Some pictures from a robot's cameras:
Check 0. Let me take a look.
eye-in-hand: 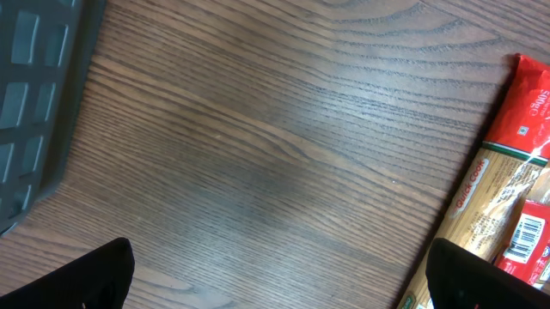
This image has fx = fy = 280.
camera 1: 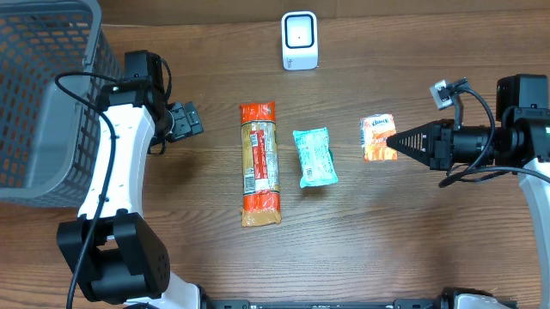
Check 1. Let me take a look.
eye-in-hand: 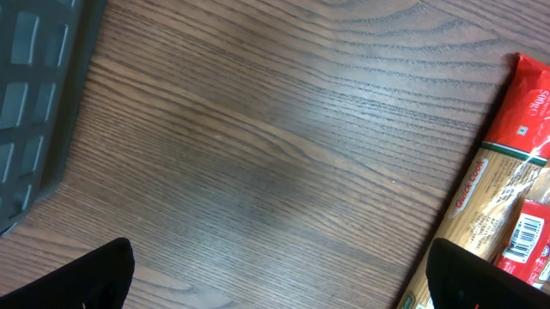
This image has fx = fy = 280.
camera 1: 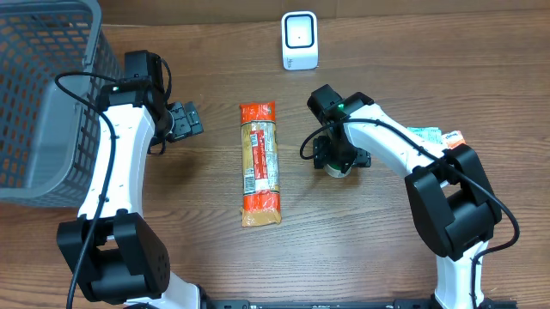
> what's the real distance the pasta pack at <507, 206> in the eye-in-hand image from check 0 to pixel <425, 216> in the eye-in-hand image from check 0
Straight line: 2.2 inches.
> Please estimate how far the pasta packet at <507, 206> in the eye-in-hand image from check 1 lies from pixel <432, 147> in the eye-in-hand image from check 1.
They're about 2.5 inches apart.
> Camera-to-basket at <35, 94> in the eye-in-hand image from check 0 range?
Estimated at 6.4 inches.
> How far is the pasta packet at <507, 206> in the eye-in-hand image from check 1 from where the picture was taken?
The depth is 7.8 inches.
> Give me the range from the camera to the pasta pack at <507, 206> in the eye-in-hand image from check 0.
Roughly 7.7 inches.
